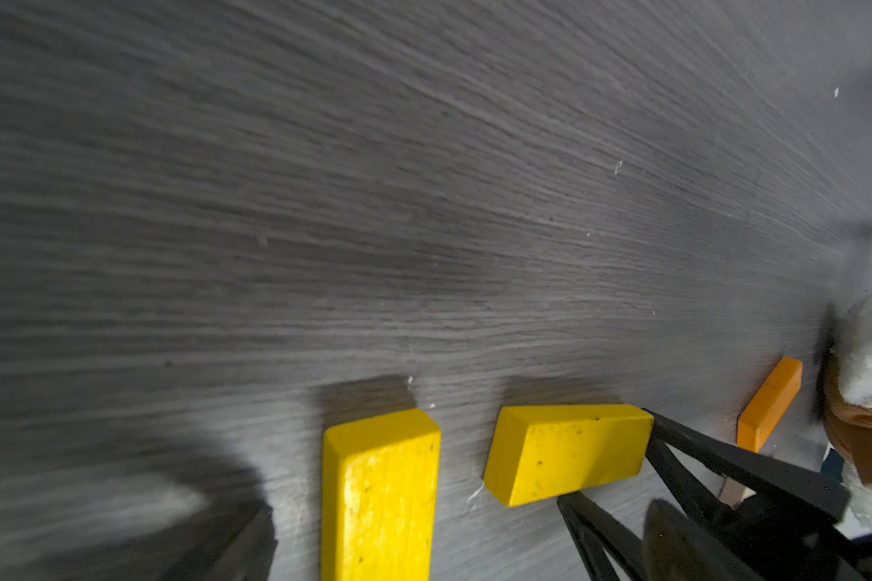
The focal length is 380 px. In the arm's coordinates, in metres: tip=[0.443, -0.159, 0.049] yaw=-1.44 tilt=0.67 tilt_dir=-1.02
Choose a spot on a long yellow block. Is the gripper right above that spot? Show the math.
Long yellow block: pixel (375, 530)
Spot straight below the gripper: (417, 493)
Error right in the picture ≈ -0.013 m
Error up in the picture ≈ -0.004 m
Picture right, in the arm's axes = (cos(yaw), sin(yaw)) = (cos(-1.44), sin(-1.44)) = (0.130, -0.991)
Picture up, in the arm's axes = (-sin(yaw), cos(yaw)) = (0.991, 0.130)
Move = error right × picture right + error up × picture up = -0.013 × (0.130, -0.991) + (-0.004) × (0.991, 0.130) = (-0.006, 0.012) m
New position = tip + move = (0.443, -0.159) + (-0.006, 0.012) = (0.437, -0.147) m
Distance to move = √((-0.006)² + 0.012²) = 0.013 m
Lined up (within 0.02 m)? 0.013 < 0.02, so yes
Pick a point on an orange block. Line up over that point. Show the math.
Orange block: pixel (768, 403)
Spot straight below the gripper: (417, 493)
Error right in the picture ≈ 0.325 m
Error up in the picture ≈ -0.067 m (as if seen from straight overhead; perspective puts the point's pixel above the landing spot)
Picture right, in the arm's axes = (cos(yaw), sin(yaw)) = (cos(-1.44), sin(-1.44)) = (0.130, -0.991)
Picture up, in the arm's axes = (-sin(yaw), cos(yaw)) = (0.991, 0.130)
Move = error right × picture right + error up × picture up = 0.325 × (0.130, -0.991) + (-0.067) × (0.991, 0.130) = (-0.024, -0.331) m
New position = tip + move = (0.443, -0.159) + (-0.024, -0.331) = (0.419, -0.490) m
Distance to move = √((-0.024)² + (-0.331)²) = 0.332 m
Lined up already (within 0.02 m)? 0.332 ≥ 0.02, so no
